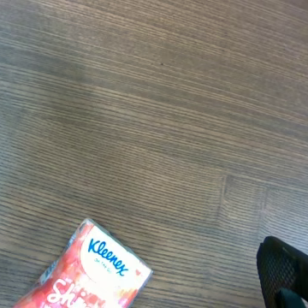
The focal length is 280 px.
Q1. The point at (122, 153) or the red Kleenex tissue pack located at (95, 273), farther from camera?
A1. the point at (122, 153)

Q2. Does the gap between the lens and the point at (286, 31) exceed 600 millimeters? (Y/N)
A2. N

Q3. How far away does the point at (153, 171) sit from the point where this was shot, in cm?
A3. 21.3 centimeters

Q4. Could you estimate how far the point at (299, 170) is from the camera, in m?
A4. 0.251 meters

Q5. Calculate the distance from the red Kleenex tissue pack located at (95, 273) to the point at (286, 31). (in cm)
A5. 27.5 centimeters

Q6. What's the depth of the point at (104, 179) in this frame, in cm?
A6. 20.1 centimeters

